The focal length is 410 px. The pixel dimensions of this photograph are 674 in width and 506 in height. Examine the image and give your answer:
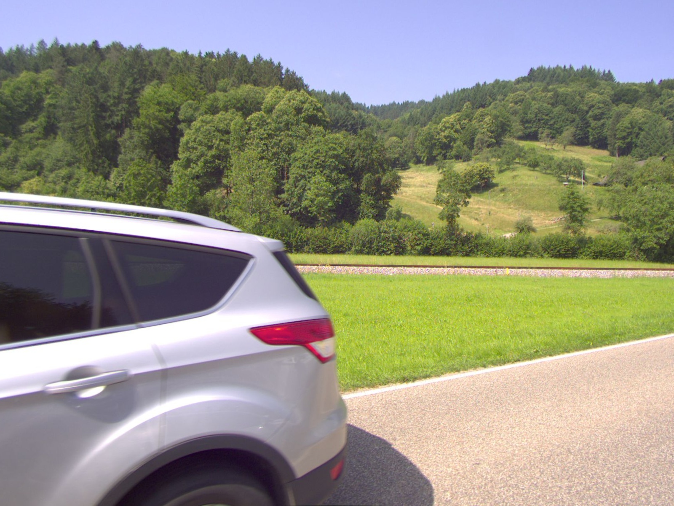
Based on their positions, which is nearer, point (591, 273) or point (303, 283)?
point (303, 283)

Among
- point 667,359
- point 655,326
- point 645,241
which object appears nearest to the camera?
point 667,359

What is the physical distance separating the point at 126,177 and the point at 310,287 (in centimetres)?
6954

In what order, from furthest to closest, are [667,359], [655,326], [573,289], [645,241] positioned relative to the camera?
[645,241]
[573,289]
[655,326]
[667,359]

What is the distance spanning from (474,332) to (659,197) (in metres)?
71.5

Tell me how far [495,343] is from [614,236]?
74.1m

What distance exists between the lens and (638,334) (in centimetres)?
858

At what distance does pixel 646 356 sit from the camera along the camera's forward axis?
656 centimetres

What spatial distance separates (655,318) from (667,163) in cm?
7589

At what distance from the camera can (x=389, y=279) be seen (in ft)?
7.68

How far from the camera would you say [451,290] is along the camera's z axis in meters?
19.6

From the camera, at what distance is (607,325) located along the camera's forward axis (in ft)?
33.1

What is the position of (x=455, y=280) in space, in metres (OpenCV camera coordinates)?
(7.06, 1.57, 24.69)

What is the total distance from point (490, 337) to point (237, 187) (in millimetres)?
61511

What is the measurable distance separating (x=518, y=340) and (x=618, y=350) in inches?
68.7

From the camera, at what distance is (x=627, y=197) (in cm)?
6846

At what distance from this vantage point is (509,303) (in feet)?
52.5

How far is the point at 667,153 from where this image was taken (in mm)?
71011

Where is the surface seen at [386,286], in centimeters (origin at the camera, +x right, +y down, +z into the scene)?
(26, 17, 219)

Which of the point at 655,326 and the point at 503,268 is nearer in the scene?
the point at 655,326

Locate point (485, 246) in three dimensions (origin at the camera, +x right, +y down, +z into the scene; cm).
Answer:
(2530, -106, 7111)

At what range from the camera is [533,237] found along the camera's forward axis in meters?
69.5

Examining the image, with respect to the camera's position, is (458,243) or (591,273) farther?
(458,243)
